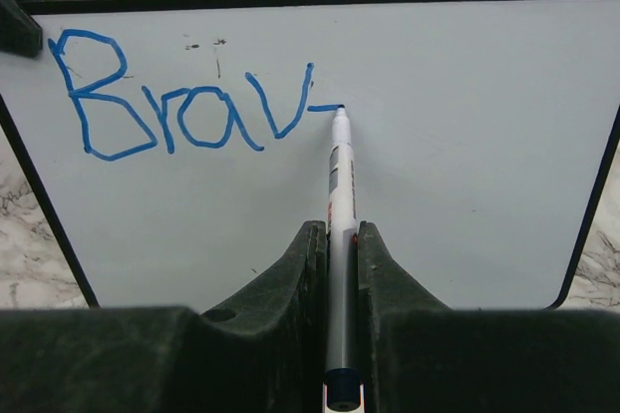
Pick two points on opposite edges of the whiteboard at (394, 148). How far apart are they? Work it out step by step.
Actual size: about 29.2 cm
Edge pixels: (19, 155), (615, 145)
Size in the image = sqrt((615 - 19)^2 + (155 - 145)^2) = 596 px
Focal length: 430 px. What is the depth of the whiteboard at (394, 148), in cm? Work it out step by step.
Depth = focal length * actual size / size in the image = 430 * 29.2 / 596 = 21.1 cm
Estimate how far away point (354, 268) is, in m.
0.12
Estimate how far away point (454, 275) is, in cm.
26.6
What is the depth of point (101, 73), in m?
0.18
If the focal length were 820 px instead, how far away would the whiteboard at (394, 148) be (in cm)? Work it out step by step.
Depth = focal length * actual size / size in the image = 820 * 29.2 / 596 = 40.2 cm
